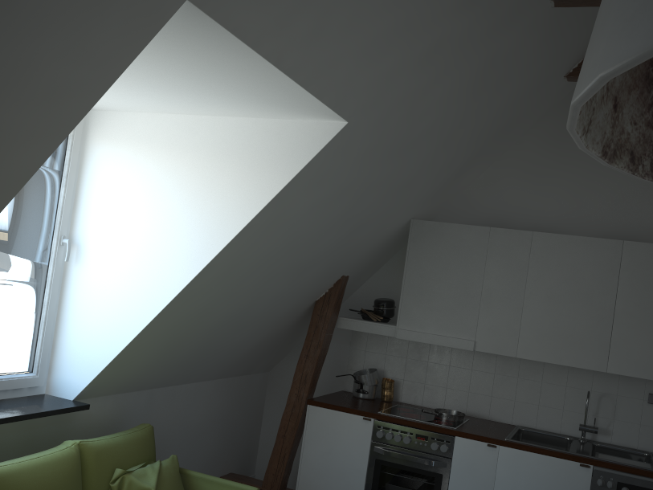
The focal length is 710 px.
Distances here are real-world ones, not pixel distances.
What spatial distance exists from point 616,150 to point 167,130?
11.2ft

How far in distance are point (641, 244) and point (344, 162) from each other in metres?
2.28

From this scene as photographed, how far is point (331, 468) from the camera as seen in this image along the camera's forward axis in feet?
16.9

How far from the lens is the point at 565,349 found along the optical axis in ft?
16.1

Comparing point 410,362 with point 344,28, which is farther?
point 410,362

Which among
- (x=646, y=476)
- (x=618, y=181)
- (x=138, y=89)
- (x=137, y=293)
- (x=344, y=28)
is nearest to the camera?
(x=344, y=28)

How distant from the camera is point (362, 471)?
5057 millimetres

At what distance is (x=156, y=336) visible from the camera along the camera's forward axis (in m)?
4.00

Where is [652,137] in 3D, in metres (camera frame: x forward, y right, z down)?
(0.72, 0.33, -0.11)

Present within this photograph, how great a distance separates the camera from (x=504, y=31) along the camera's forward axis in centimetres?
385

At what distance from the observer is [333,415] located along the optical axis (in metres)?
5.18

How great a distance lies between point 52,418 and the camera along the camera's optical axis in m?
3.81

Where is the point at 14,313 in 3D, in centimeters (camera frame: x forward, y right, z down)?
(2412, -1057, 233)

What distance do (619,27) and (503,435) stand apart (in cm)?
481

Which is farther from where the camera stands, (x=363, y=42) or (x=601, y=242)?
(x=601, y=242)

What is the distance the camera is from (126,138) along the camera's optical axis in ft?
13.0

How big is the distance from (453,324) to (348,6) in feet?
9.86

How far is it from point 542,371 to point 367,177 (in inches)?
89.9

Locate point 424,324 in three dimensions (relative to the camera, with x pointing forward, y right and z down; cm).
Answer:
(529, 73, 59)

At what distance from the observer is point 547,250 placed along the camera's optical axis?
16.5 ft

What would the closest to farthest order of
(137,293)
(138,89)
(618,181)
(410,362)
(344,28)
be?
1. (344,28)
2. (138,89)
3. (137,293)
4. (618,181)
5. (410,362)

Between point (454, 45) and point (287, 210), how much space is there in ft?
3.93

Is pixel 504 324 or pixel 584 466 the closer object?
pixel 584 466
